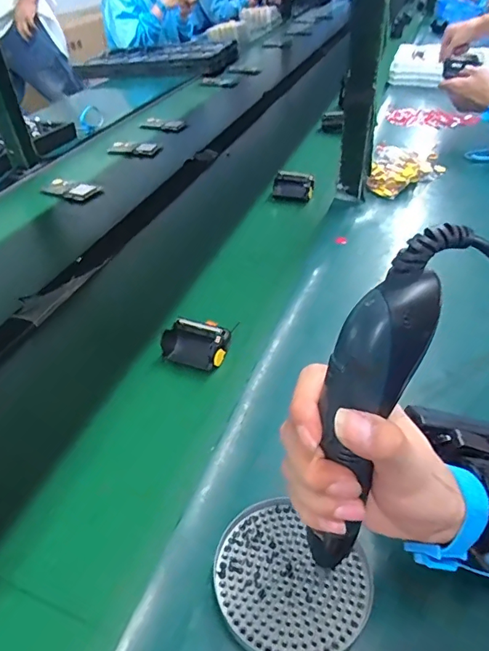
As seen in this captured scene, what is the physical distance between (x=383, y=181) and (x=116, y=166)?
562 mm

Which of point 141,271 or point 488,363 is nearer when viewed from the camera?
point 488,363

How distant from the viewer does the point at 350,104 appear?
734 millimetres

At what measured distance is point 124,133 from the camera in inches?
49.26

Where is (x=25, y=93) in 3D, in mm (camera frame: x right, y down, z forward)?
(-1112, -1170, 2357)

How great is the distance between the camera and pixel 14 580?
13.73 inches

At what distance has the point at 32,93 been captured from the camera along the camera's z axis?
2370 millimetres

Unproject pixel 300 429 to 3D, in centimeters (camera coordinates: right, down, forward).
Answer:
(3.0, 5.6, 24.0)

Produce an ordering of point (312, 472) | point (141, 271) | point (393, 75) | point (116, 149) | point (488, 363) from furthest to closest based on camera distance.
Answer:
point (393, 75) → point (116, 149) → point (141, 271) → point (488, 363) → point (312, 472)

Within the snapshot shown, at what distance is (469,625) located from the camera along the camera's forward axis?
319 mm

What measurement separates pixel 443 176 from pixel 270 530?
78.4 centimetres

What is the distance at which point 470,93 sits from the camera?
1.022 meters

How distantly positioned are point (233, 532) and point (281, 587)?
2.15 inches

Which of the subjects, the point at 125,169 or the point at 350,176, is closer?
the point at 350,176

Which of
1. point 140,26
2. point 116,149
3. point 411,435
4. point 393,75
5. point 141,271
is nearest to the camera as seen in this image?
point 411,435

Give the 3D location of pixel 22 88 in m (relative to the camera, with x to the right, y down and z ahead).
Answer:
(-1.121, -1.189, 2.346)

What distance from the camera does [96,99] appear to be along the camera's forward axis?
180.3 centimetres

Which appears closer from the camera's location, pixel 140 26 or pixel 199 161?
pixel 199 161

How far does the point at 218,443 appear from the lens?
1.437 feet

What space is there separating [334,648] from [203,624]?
92 millimetres

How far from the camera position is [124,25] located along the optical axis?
6.535 ft

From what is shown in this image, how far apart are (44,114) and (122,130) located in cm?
93.3

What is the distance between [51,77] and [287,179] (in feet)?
6.569
